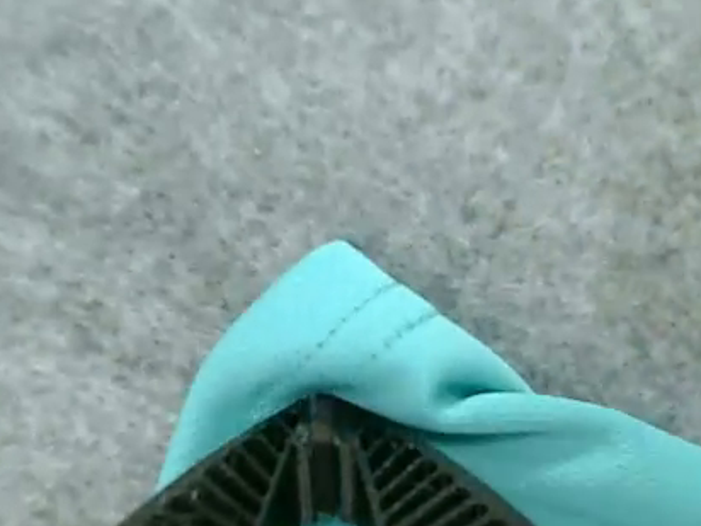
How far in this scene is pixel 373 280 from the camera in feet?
0.389

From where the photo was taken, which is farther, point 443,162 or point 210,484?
point 443,162

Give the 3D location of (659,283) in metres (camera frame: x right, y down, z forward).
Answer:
(0.050, 0.003, 0.124)

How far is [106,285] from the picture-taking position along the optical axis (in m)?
0.122

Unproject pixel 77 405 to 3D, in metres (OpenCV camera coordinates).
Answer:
(-0.043, 0.023, 0.123)

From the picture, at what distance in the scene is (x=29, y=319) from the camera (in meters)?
0.122

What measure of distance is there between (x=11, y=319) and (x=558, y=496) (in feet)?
0.297

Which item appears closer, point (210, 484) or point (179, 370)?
point (210, 484)

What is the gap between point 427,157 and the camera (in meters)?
0.122

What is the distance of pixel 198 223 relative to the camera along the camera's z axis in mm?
122

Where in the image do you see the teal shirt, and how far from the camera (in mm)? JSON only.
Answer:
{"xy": [587, 521], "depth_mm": 123}

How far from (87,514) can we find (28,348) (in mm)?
28

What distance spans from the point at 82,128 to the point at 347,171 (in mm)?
41

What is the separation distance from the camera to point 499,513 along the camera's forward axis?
9.3 cm

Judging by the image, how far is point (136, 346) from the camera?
123mm

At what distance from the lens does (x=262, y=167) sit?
0.121 meters
